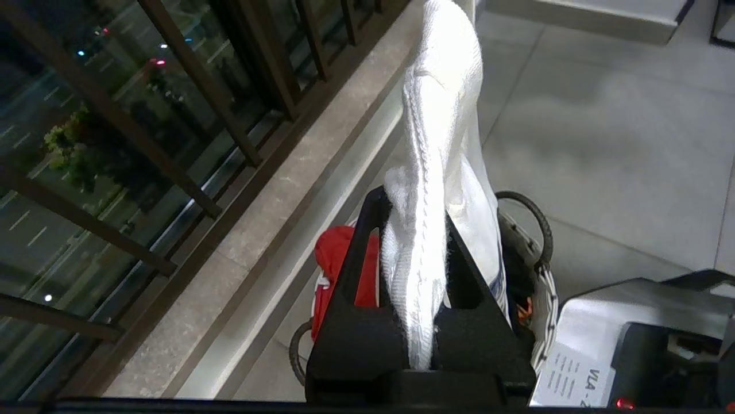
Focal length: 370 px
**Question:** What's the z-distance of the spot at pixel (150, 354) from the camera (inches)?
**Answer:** 26.2 inches

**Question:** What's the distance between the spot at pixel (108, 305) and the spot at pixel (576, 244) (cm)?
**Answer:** 97.4 centimetres

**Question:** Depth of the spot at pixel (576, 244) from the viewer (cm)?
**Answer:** 87.9 centimetres

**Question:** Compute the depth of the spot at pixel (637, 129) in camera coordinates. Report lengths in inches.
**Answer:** 39.6 inches

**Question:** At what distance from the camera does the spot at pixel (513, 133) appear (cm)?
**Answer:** 106.2 centimetres

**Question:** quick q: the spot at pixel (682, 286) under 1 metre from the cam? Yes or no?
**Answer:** Yes

